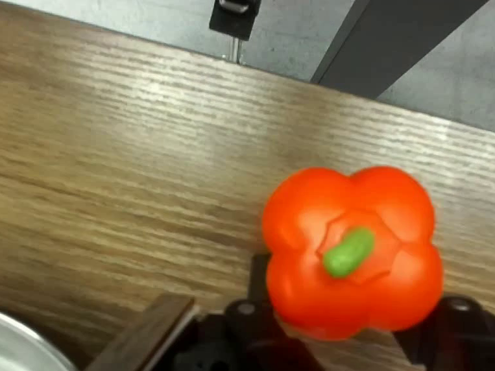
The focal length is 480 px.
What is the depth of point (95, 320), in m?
0.174
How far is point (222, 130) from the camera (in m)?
0.173
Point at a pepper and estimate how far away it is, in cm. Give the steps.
Pixel: (351, 304)
Edge pixels: (270, 258), (433, 244)
Apparent size = sqrt((433 - 270)^2 + (258 - 244)^2) = 164 px
Actual size: about 4.2 cm
Depth = focal length * actual size / apparent size = 480 * 4.2 / 164 = 12.3 cm
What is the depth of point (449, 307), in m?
0.125
